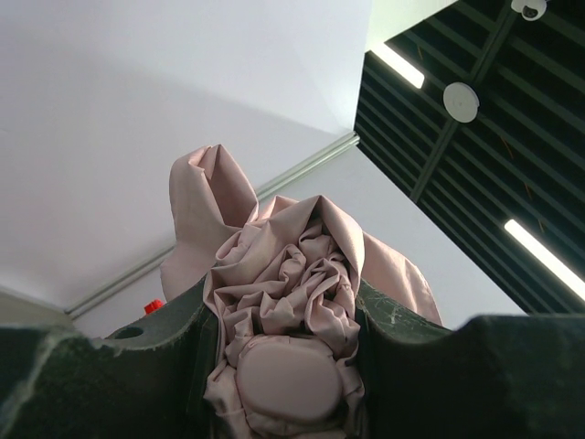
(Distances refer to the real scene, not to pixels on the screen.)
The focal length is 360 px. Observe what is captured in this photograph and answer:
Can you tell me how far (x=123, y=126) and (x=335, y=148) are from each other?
24.96 inches

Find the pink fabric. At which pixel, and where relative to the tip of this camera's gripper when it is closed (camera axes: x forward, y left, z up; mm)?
[288, 302], offset (-55, -2, -3)

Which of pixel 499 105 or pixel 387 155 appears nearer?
pixel 499 105

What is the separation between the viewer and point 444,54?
1.926 meters

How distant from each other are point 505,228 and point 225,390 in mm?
2604

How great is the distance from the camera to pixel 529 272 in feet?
7.636

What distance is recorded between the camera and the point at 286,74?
0.752 metres

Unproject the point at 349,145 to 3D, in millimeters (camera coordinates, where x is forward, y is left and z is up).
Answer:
(1099, -172, 231)

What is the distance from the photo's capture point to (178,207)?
154 mm

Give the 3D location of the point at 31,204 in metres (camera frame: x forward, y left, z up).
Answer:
(0.607, 0.448, 0.029)

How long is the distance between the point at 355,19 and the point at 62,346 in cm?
85.2

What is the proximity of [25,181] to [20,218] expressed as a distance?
0.278ft

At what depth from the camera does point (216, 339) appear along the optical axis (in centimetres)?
8.7

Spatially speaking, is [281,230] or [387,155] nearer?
[281,230]

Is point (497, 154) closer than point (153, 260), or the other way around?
point (153, 260)

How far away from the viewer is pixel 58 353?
0.034m

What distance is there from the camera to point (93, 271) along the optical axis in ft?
2.800

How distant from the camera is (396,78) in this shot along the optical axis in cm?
232.9
